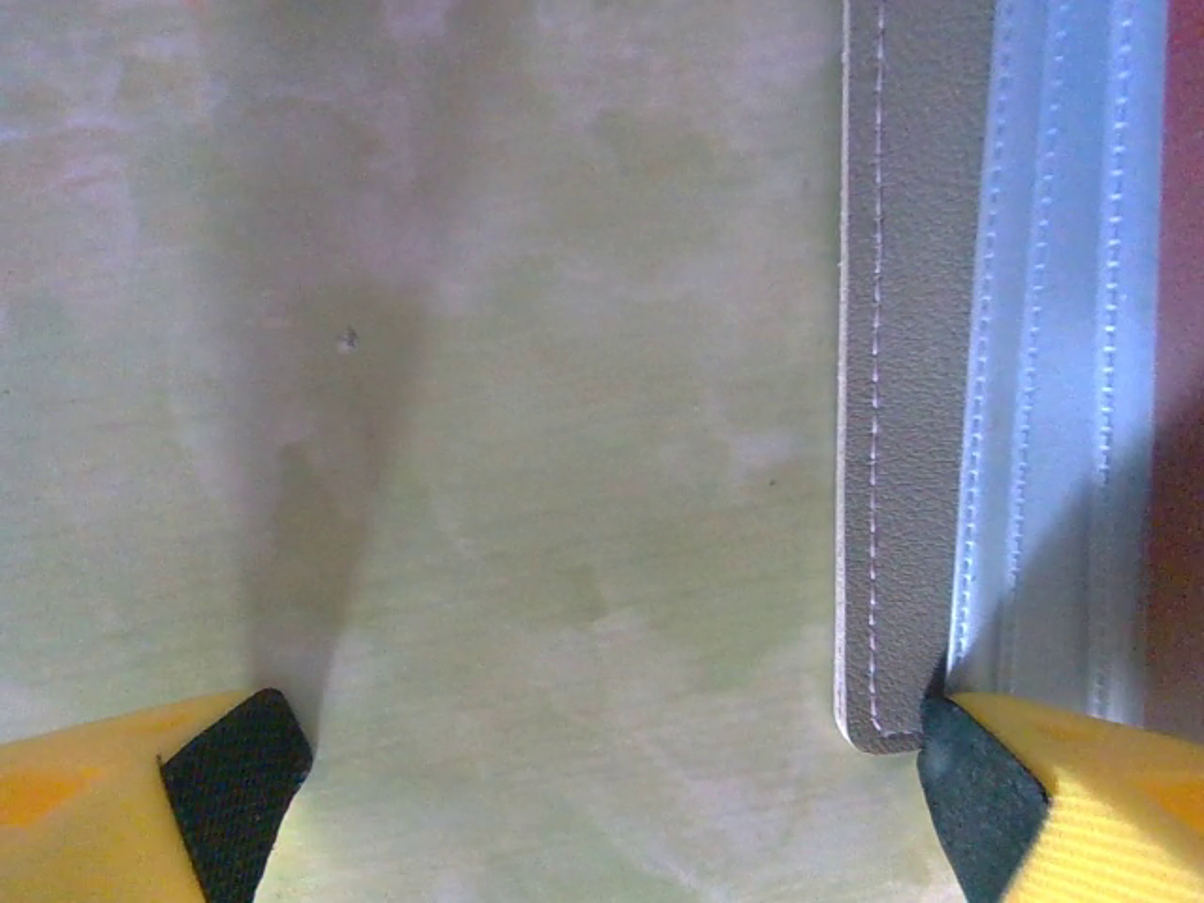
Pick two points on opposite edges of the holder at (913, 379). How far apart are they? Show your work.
True span ≈ 3.4 cm
Opposite edges: (839, 372), (1153, 379)
Span in pixels = √((1153 - 839)² + (379 - 372)²) = 314 px
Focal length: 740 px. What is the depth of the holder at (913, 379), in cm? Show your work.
Distance from the camera = focal length × true span / span in pixels = 740 × 3.4 / 314 = 8.0 cm
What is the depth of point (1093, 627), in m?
0.088
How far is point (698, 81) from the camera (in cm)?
7.8
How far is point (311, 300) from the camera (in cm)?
8.2
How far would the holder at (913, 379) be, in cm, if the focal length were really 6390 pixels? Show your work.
Distance from the camera = focal length × true span / span in pixels = 6390 × 3.4 / 314 = 69.2 cm
